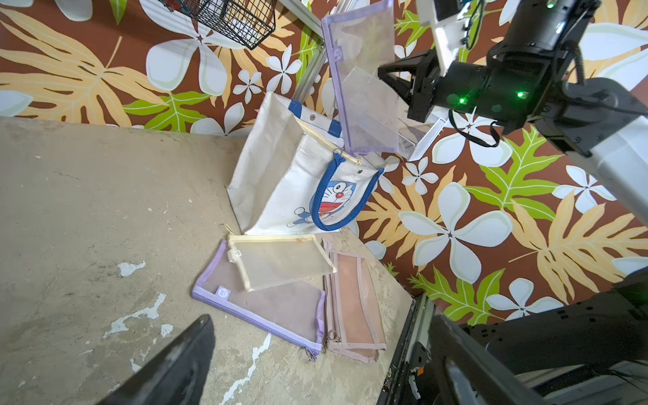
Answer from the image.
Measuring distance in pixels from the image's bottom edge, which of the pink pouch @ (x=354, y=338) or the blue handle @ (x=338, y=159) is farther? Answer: the blue handle
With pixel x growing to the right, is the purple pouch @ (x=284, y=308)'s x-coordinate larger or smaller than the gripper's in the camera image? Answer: smaller
